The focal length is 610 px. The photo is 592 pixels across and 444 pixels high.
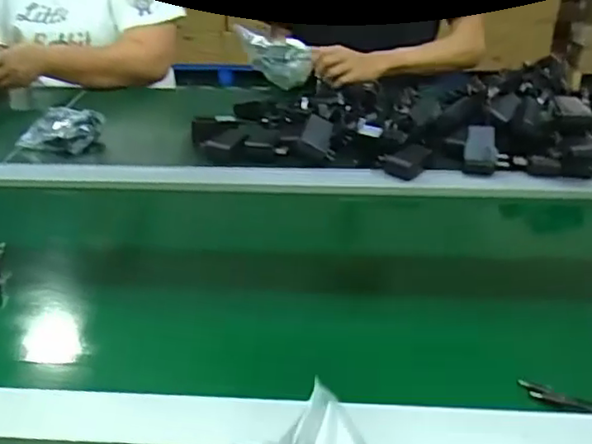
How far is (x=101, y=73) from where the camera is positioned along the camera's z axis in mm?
1292

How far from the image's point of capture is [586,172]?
85.5 centimetres

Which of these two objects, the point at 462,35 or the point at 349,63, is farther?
the point at 462,35

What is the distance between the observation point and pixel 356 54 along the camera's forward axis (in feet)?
3.833

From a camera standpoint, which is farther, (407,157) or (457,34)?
(457,34)

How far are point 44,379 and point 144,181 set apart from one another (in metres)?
2.112

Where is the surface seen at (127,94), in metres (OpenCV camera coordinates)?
(-0.363, -0.275, 1.295)

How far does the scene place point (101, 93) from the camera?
127.1cm

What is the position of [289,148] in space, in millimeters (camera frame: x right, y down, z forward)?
(-10, -112, 924)

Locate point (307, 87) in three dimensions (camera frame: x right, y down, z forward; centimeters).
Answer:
(2.2, -26.1, 118.7)

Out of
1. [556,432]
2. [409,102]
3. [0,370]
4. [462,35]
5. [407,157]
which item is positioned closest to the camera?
[556,432]

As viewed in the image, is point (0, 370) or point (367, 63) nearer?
point (367, 63)

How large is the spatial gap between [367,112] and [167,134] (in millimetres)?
503

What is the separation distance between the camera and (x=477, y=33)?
4.286 feet

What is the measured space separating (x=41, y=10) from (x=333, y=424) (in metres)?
1.336

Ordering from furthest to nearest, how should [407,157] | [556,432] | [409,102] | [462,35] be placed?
[462,35]
[409,102]
[407,157]
[556,432]

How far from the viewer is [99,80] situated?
1.300 m

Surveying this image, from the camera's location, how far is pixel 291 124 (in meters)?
1.013

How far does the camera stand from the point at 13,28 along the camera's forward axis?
4.398 feet

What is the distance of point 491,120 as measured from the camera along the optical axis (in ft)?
3.050

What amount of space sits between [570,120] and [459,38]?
0.486m

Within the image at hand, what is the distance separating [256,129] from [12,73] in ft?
1.804

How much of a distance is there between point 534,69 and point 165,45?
77.1 cm
